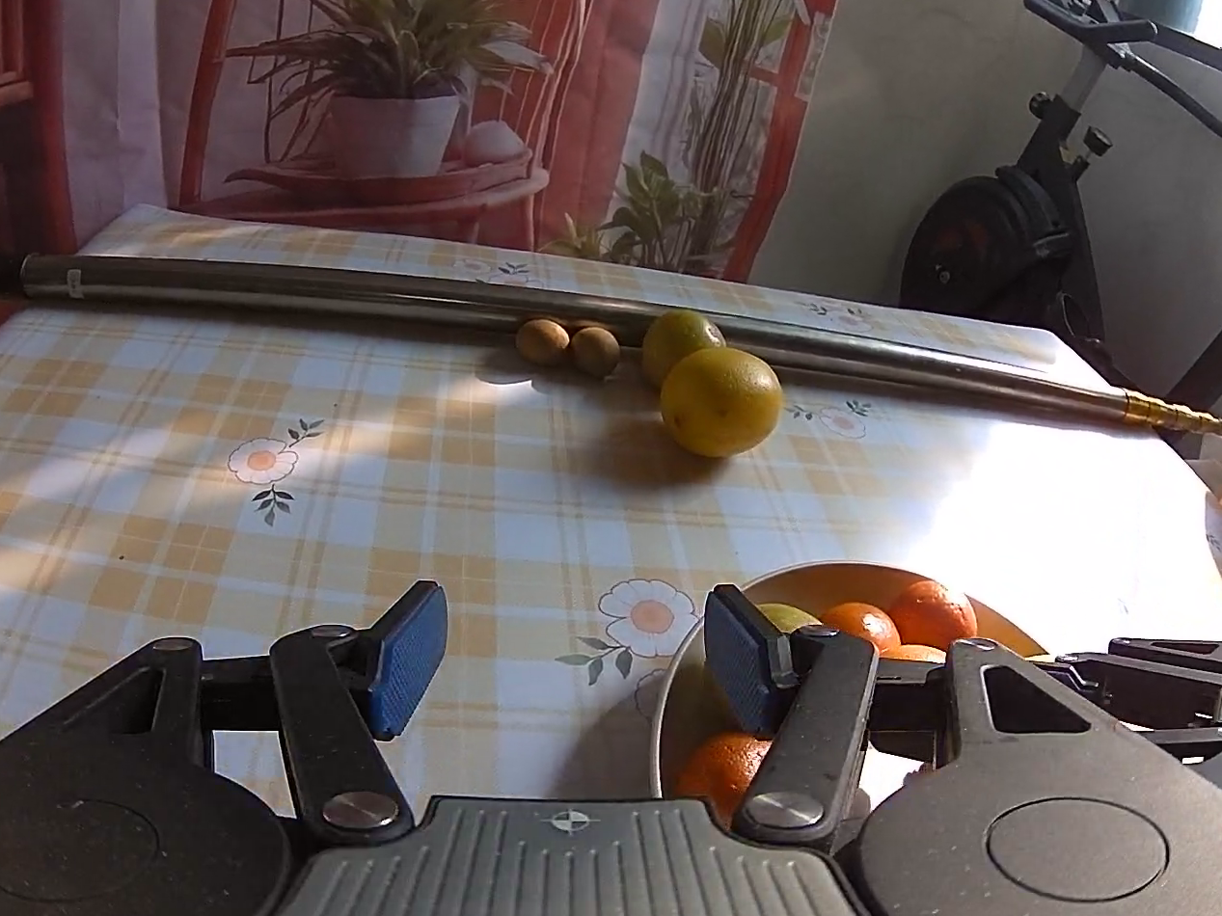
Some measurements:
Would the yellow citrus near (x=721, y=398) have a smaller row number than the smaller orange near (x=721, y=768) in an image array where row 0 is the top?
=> Yes
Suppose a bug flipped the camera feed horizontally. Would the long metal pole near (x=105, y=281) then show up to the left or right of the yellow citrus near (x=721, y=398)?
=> Right
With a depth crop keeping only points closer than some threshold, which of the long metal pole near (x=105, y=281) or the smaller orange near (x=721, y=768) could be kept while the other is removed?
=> The smaller orange
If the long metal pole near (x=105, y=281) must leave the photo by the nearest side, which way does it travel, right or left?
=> Left
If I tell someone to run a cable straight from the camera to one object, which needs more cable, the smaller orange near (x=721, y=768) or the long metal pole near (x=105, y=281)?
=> The long metal pole
